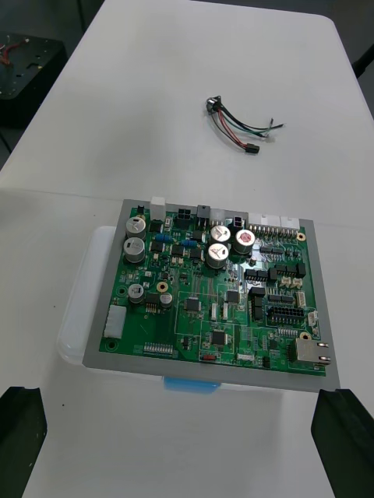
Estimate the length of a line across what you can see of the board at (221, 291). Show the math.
Actual size ≈ 17.1 cm
Edge pixels: (115, 278), (314, 304)
Apparent size = √((314 − 115)² + (304 − 278)²) = 201 px
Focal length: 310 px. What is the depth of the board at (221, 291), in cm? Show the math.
Distance from the camera = focal length × actual size ÷ apparent size = 310 × 17.1 ÷ 201 = 26.4 cm
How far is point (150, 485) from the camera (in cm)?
30.2
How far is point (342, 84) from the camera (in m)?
0.752
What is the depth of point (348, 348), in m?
0.381
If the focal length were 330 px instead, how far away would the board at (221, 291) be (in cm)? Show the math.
Distance from the camera = focal length × actual size ÷ apparent size = 330 × 17.1 ÷ 201 = 28.1 cm
